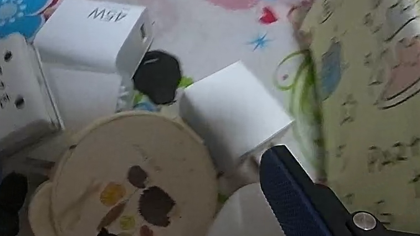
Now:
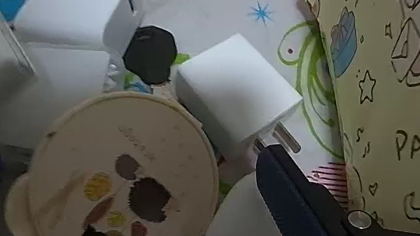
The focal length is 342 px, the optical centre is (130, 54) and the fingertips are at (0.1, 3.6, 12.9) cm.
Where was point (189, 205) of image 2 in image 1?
[190, 212]
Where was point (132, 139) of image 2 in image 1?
[142, 153]
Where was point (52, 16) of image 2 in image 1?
[69, 40]
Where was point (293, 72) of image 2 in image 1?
[287, 96]
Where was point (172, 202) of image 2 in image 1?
[176, 209]
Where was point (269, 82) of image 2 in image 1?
[264, 105]
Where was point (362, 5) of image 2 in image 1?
[348, 36]
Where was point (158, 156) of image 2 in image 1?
[164, 168]
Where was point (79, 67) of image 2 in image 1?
[94, 88]
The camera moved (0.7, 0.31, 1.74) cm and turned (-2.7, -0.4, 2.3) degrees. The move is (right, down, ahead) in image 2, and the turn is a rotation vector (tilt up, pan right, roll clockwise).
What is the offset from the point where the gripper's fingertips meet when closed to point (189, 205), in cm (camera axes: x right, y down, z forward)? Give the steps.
Same point in image 1: (190, 212)
Lens distortion: too large to triangulate
Depth by eye ~ 12.0 cm
Right of the camera ~ 2.3 cm
Down from the camera ~ 5.8 cm
From the fingertips = (right, down, depth) - fingertips = (2.3, 5.8, 12.0) - (0.1, 3.6, 12.9) = (2.2, 2.2, -0.9) cm
Between the fingers? no
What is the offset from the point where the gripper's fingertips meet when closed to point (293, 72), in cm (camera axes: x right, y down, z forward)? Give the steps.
Same point in image 1: (287, 96)
Lens distortion: too large to triangulate
Depth by eye ~ 16.8 cm
Right of the camera ~ 8.8 cm
Down from the camera ~ 1.0 cm
From the fingertips = (right, down, depth) - fingertips = (8.8, 1.0, 16.8) - (0.1, 3.6, 12.9) = (8.7, -2.6, 3.9) cm
Between the fingers? no
